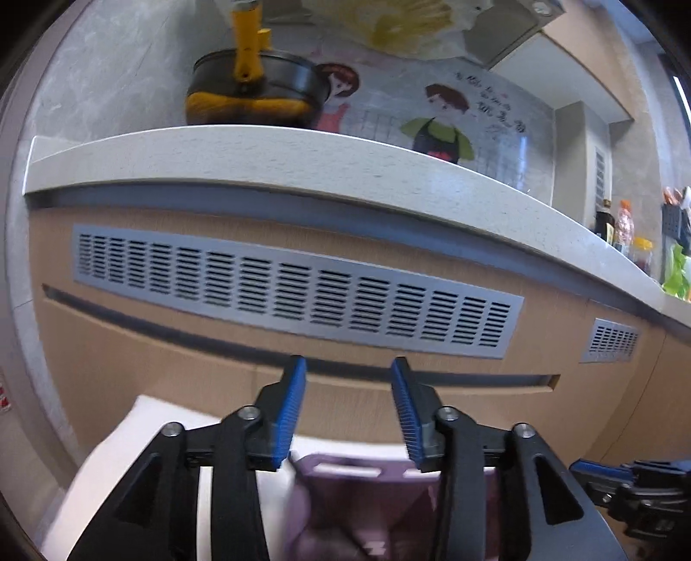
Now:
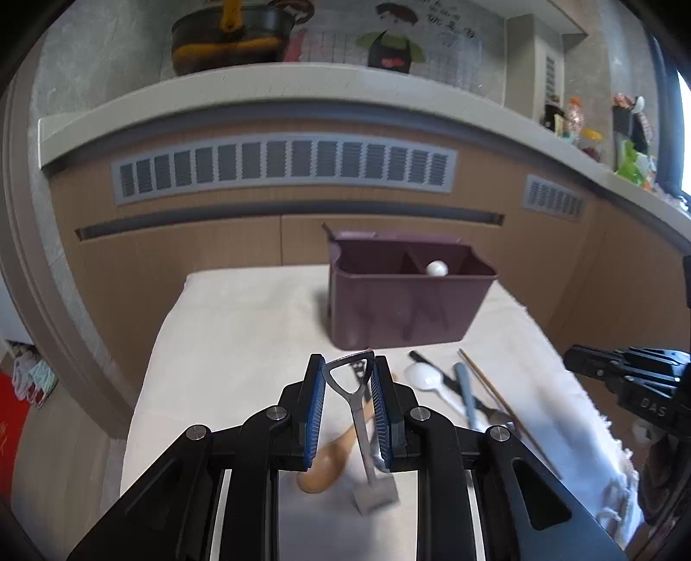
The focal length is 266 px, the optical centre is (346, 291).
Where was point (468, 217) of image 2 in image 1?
[517, 383]
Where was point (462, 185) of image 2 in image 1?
[521, 344]
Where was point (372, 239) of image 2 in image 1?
[374, 478]
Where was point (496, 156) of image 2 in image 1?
[567, 299]
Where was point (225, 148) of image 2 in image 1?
[187, 250]
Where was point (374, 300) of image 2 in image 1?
out of view
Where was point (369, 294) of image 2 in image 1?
out of view
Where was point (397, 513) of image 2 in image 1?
out of view
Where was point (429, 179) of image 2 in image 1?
[480, 338]
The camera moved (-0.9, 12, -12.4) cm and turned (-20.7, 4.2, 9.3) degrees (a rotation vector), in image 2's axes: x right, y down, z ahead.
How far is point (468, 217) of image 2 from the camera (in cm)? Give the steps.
In image 1: (517, 383)
Lens distortion: too large to triangulate
Depth ≈ 46.8 cm
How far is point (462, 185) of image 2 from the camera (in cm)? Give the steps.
In image 1: (521, 344)
Lens distortion: too large to triangulate
Depth ≈ 42.0 cm
